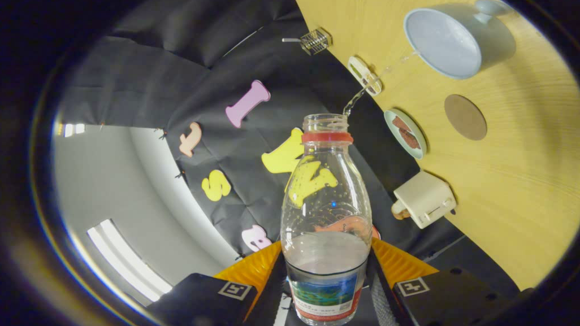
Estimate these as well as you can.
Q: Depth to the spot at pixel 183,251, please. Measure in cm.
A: 155.8 cm.
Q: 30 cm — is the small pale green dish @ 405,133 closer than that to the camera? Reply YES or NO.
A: NO.
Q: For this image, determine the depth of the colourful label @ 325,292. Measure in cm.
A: 8.6 cm.
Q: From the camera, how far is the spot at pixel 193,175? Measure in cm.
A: 130.2 cm.
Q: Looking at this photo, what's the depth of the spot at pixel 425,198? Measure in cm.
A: 41.5 cm.
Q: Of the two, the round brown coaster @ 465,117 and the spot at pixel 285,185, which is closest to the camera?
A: The round brown coaster @ 465,117.
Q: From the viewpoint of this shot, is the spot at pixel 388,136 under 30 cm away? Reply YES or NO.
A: NO.
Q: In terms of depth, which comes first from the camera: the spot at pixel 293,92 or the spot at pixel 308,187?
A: The spot at pixel 308,187.
